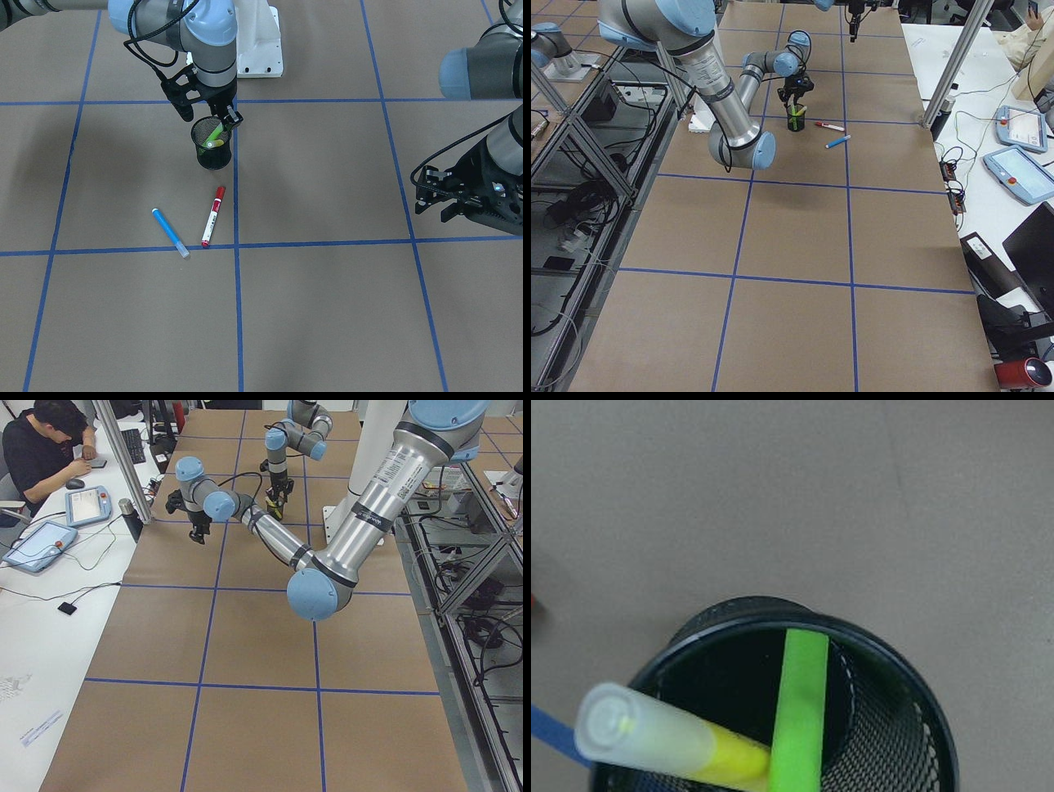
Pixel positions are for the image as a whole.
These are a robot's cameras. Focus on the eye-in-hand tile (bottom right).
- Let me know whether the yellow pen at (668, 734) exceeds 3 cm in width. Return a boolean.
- False
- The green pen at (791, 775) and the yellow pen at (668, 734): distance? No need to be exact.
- 4 cm.
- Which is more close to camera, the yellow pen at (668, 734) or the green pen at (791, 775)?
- The yellow pen.
